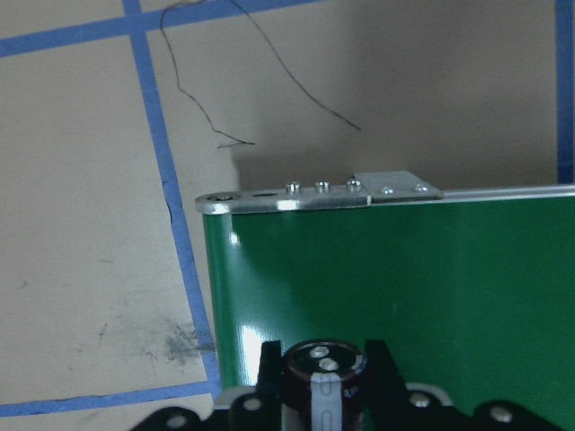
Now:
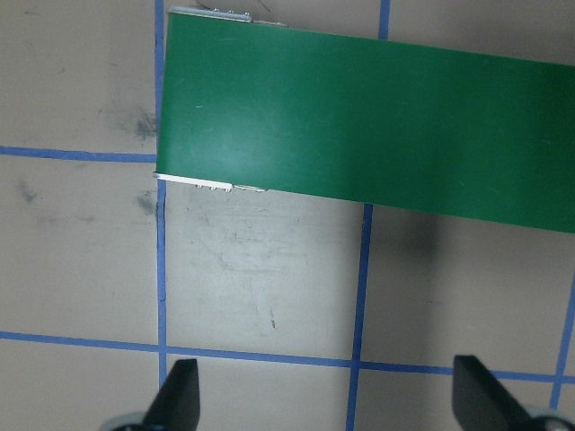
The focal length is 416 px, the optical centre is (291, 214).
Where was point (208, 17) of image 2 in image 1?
[285, 207]
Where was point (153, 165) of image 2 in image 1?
[206, 397]
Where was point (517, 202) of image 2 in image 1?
out of view
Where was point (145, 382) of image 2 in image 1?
out of view
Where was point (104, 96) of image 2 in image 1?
[104, 311]
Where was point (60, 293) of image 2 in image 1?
out of view
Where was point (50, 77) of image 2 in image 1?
[8, 298]
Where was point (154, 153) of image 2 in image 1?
[205, 379]
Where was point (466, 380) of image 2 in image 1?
on the gripper
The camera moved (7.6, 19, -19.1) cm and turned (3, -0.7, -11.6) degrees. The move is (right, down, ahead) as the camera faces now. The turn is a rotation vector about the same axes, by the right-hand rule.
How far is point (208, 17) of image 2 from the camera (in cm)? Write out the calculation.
Match in image 1: (285, 207)
Lens distortion: small
Without the rotation = (285, 207) rotated by (-3, 0.7, 11.6) degrees = (289, 228)
Shift in y = 228 - 17 = 211 px
Pixels from centre = 228 - 214 = 14 px
Depth = (focal length × move down - pixels from centre × move ahead) / shift = (416 × 19 - 14 × (-19.1)) / 211 = (7904 - (-267.4)) / 211 = 8171.4 / 211 = 38.7 cm
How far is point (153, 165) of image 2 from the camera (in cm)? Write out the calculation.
Match in image 1: (206, 397)
Lens distortion: small
Without the rotation = (206, 397) rotated by (-3, 0.7, 11.6) degrees = (171, 402)
Shift in y = 402 - 165 = 237 px
Pixels from centre = 402 - 214 = 188 px
Depth = (focal length × move down - pixels from centre × move ahead) / shift = (416 × 19 - 188 × (-19.1)) / 237 = (7904 - (-3590.8)) / 237 = 11494.8 / 237 = 48.5 cm
